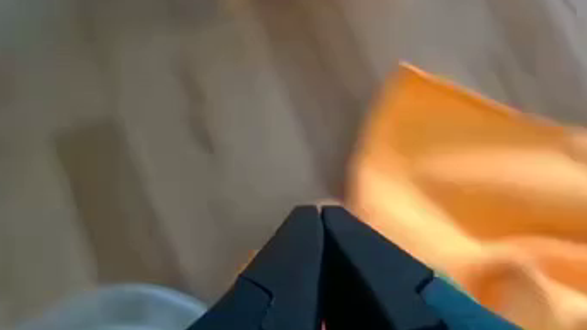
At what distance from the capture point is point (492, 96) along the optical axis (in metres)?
0.319

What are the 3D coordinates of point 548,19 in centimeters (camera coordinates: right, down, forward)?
(14.9, -8.6, 32.7)

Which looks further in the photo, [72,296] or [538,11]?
[538,11]

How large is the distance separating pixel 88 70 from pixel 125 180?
6.9 centimetres

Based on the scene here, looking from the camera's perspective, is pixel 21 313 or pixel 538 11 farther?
pixel 538 11

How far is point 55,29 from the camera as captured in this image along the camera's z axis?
317 millimetres

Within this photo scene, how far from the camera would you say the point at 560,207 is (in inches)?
11.47

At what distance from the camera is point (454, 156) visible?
12.11 inches

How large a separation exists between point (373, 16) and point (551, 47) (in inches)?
4.11

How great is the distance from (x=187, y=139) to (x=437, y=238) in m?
0.142

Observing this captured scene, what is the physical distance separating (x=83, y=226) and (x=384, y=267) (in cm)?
25.4

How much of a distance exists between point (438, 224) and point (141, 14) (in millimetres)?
205

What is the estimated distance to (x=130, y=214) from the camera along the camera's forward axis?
0.300 metres

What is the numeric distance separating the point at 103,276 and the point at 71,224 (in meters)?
0.033

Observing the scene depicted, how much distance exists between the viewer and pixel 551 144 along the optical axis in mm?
307

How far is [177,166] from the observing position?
306 millimetres

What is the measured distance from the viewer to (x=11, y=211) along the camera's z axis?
0.981 ft

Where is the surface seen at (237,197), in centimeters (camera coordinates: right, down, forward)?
(-3.1, 1.7, 30.4)

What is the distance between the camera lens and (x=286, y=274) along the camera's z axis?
75 millimetres

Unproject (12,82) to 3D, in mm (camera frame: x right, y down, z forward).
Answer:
(-162, -47, 311)
